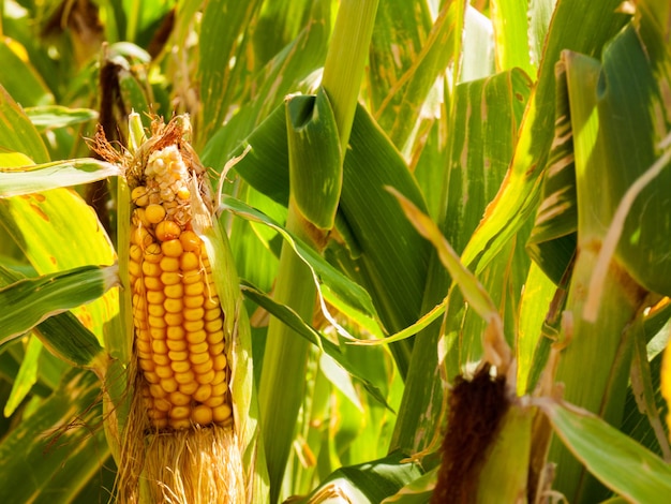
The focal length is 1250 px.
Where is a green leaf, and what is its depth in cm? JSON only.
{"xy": [460, 224], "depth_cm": 81.5}
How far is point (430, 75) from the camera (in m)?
0.910
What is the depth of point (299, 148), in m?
0.745
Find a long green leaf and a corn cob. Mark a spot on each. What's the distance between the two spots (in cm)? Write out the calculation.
Long green leaf: at (310, 260), depth ≈ 71.0 cm
Corn cob: at (176, 304), depth ≈ 66.0 cm
Offset in the image plane ≈ 7.3 cm
Depth offset = 71.0 − 66.0 = 5.0 cm
Distance = √(offset in the image plane² + depth offset²) = √(7.3² + 5.0²) = 8.8 cm
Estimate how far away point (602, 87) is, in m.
0.606
